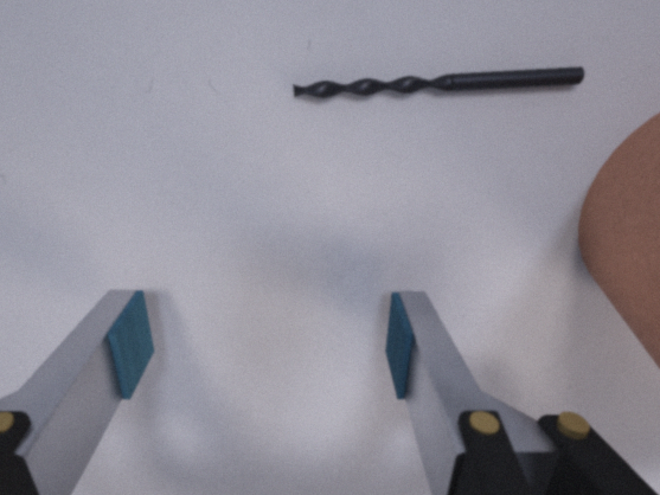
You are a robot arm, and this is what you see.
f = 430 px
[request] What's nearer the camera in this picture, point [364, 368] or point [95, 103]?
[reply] Point [95, 103].
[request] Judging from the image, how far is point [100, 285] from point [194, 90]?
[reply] 64 mm.
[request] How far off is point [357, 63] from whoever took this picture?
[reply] 99 mm.
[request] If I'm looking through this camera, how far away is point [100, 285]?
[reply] 124 mm.
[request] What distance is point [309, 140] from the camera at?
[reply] 107 mm.
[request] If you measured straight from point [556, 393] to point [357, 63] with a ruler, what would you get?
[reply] 121 mm.
